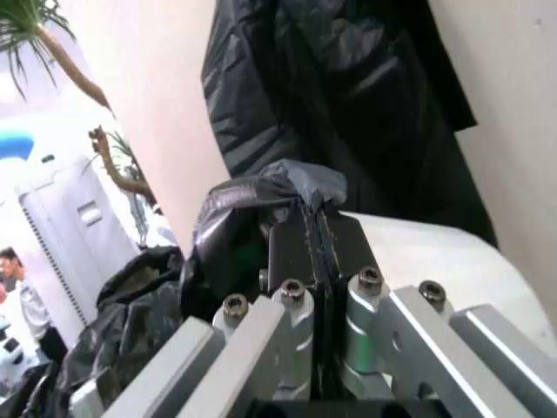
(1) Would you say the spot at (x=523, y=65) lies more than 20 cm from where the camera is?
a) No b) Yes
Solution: b
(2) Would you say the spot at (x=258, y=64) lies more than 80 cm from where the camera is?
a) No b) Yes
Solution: a
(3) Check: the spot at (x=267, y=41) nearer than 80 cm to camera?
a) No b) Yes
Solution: b
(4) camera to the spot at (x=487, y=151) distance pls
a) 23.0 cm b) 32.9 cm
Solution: b
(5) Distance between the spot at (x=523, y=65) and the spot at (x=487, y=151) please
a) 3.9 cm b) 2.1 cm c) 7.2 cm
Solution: c
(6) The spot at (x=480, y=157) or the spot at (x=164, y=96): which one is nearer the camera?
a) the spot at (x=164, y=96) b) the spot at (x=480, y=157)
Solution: b
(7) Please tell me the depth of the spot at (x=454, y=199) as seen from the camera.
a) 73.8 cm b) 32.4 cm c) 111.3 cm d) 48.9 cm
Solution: b
